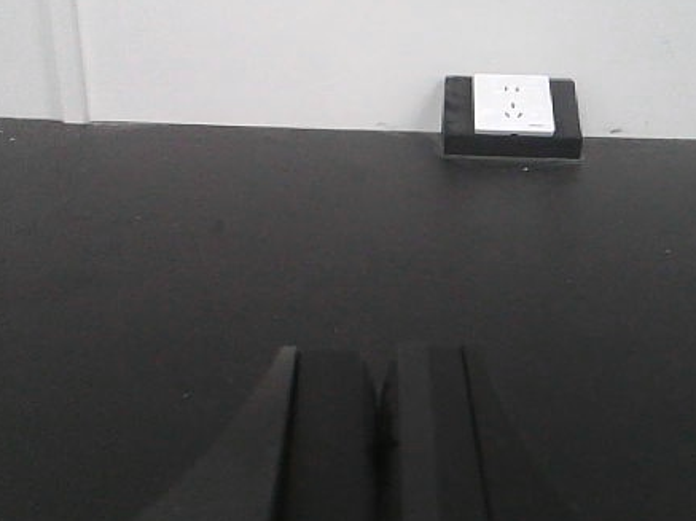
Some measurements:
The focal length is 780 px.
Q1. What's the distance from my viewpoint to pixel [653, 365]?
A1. From the lens, pixel [653, 365] is about 0.466 m away.

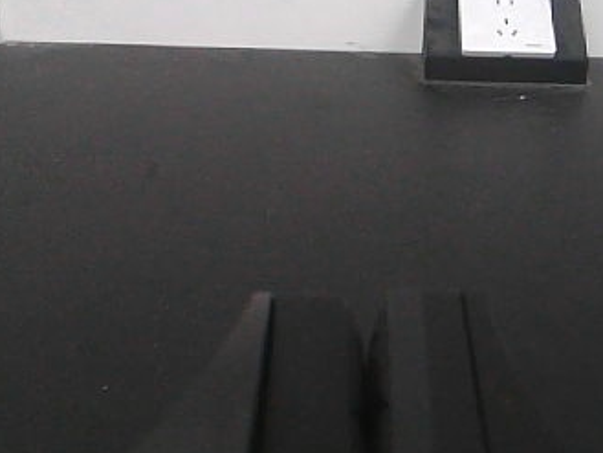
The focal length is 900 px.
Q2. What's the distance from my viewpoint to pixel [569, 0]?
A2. From the lens, pixel [569, 0] is about 0.809 m away.

